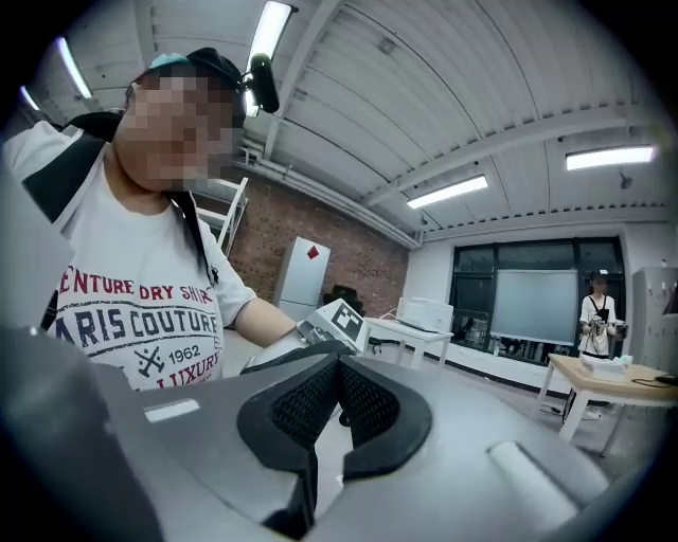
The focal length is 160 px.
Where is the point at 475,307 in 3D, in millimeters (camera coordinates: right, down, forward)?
(2847, 691, 2720)

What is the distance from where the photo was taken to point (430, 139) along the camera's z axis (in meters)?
1.42

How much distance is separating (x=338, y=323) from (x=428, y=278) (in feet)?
13.21

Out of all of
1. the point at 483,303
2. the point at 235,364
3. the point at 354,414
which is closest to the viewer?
the point at 354,414

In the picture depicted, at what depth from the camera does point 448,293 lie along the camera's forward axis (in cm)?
317.1

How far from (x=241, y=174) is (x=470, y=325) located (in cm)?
518.7

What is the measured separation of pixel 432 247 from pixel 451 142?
2680mm

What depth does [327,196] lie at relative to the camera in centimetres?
264.0

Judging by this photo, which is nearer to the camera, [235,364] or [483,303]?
[235,364]

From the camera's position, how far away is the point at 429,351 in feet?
9.78

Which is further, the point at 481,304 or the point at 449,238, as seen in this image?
the point at 449,238

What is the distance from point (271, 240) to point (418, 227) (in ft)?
10.66

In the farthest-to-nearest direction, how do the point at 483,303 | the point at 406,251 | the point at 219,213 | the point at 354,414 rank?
the point at 406,251 > the point at 483,303 > the point at 219,213 > the point at 354,414

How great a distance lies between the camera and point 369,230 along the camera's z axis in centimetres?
342.4

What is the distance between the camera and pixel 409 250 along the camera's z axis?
13.694ft

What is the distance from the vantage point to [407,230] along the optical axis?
12.638 feet

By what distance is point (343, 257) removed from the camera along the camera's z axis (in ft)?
10.24

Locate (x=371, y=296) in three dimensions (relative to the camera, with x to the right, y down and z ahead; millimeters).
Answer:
(710, 496, 3464)

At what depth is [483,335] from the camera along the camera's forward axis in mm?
2443

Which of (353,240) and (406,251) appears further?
(406,251)

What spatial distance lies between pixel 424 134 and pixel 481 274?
2913mm

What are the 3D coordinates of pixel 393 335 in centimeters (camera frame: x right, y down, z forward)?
(41.0, 45.7, 112.8)

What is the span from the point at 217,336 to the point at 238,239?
2.47 m
